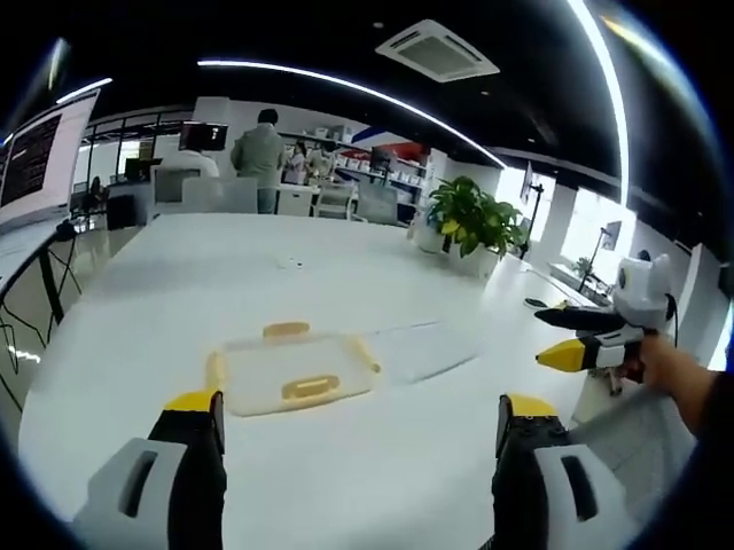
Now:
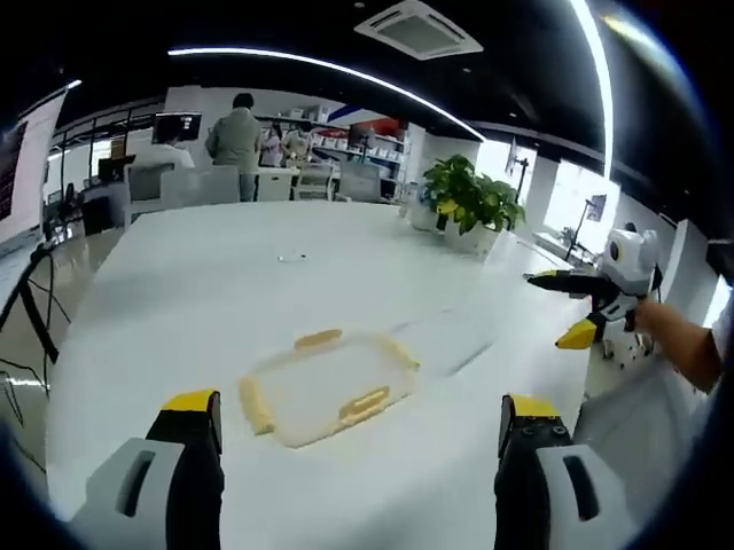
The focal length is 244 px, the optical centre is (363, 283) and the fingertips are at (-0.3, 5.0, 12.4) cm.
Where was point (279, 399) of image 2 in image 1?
[238, 375]
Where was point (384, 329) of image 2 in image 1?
[358, 333]
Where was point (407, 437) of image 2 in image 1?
[351, 429]
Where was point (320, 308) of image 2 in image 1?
[301, 308]
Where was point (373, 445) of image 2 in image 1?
[313, 429]
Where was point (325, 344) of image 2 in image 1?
[293, 336]
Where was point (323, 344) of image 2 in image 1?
[291, 336]
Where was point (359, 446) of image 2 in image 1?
[299, 427]
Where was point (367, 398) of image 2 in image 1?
[311, 383]
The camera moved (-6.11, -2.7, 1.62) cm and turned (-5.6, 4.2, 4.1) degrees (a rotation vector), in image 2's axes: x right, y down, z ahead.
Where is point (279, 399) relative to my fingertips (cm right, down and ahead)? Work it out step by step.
Same point in image 1: (238, 375)
Lens distortion: too large to triangulate
Estimated depth ≈ 21.3 cm
Right of the camera ≈ -8.4 cm
Down from the camera ≈ 11.6 cm
Offset = (right, down, depth) − fingertips = (-8.4, 11.6, 21.3) − (-0.3, 5.0, 12.4) = (-8.1, 6.6, 8.9) cm
Between the fingers? no
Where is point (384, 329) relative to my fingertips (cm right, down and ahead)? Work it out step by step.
Same point in image 1: (358, 333)
Lens distortion: small
Corrected for the turn = (358, 333) rotated by (5.6, -4.2, -4.1) degrees = (343, 310)
Shift in x = 343 − 384 = -41 px
Pixels from centre = 343 − 363 = -20 px
Depth = (focal length × move right − pixels from centre × move ahead) / shift = (244 × (-6.11) − (-20) × 1.62) / (-41) = (-1490.84 − (-32.4)) / (-41) = -1458.44 / (-41) = 35.6 cm
Right of the camera ≈ 3.2 cm
Down from the camera ≈ 6.8 cm
Offset = (right, down, depth) − fingertips = (3.2, 6.8, 35.6) − (-0.3, 5.0, 12.4) = (3.5, 1.8, 23.2) cm
Between the fingers? no
